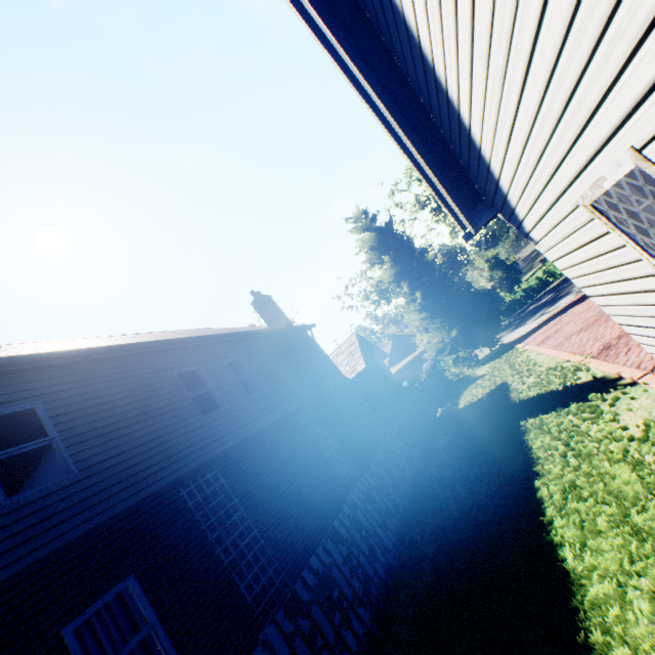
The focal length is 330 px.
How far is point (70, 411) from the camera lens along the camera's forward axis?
6.36 m

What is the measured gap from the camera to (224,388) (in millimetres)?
9906

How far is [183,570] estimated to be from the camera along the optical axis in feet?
19.3

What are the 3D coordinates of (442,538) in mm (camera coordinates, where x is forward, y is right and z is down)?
(5023, 1766, 3242)

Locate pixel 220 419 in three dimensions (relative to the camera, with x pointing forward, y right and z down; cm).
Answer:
(895, -292, 250)

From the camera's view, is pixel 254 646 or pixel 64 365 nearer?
pixel 254 646

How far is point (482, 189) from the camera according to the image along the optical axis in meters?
4.62

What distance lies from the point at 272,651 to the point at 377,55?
6252 millimetres

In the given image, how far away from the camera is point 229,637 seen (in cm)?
570

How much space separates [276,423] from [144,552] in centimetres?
515

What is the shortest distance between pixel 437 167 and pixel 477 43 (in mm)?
2023

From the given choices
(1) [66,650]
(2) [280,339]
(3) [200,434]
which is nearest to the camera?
(1) [66,650]

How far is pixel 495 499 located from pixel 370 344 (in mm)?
17784

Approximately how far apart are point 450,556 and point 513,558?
1.29 m

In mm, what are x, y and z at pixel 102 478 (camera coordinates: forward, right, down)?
(5980, -4102, 2757)

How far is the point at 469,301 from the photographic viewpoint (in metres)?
20.8

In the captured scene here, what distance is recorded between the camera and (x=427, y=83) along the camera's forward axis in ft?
11.2

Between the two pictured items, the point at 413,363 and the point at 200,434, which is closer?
the point at 200,434

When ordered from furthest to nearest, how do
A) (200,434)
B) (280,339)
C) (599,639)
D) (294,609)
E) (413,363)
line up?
(413,363) → (280,339) → (200,434) → (294,609) → (599,639)

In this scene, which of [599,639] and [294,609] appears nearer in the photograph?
[599,639]

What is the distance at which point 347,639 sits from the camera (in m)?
3.85

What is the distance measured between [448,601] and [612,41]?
4.82 m

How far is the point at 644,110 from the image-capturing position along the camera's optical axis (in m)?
1.64
